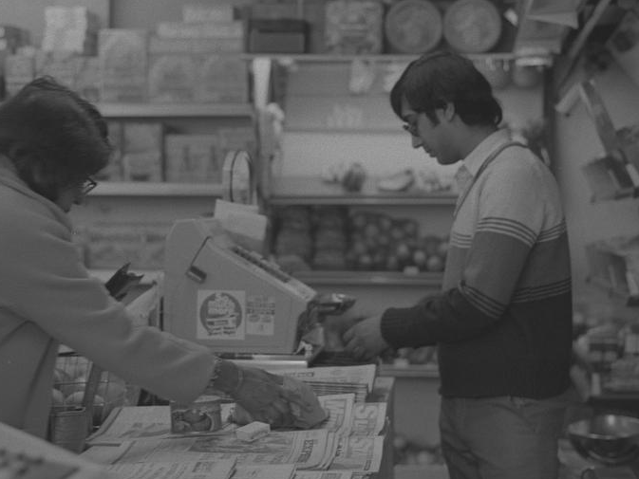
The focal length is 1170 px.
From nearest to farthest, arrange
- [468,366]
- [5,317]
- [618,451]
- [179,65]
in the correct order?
1. [5,317]
2. [468,366]
3. [618,451]
4. [179,65]

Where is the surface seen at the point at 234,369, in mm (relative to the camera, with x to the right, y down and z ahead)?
(-191, 290, 2632)

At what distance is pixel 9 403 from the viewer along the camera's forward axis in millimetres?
2242

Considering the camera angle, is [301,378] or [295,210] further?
[295,210]

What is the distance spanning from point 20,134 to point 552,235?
4.74 feet

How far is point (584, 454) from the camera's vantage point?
538cm

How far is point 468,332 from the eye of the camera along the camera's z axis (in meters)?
3.07

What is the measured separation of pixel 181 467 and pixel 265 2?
17.5ft

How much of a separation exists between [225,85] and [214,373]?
4.36 metres

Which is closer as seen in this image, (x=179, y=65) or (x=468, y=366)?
(x=468, y=366)

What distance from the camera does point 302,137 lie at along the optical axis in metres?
7.49

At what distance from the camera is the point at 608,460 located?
5.32m

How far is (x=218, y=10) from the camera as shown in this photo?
7.13m

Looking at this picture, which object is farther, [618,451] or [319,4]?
[319,4]

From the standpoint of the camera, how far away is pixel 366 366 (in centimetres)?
368

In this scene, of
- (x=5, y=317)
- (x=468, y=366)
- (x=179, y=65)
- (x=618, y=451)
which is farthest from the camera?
(x=179, y=65)

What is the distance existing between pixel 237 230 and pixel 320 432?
1175 mm

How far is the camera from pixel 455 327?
10.1 feet

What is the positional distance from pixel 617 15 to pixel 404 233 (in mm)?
1952

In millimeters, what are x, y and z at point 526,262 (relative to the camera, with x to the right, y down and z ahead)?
(542, 59, 3100)

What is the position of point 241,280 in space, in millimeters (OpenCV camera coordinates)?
(-238, 124, 3589)

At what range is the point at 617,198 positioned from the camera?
628 centimetres

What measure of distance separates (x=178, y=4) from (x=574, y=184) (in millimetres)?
2827
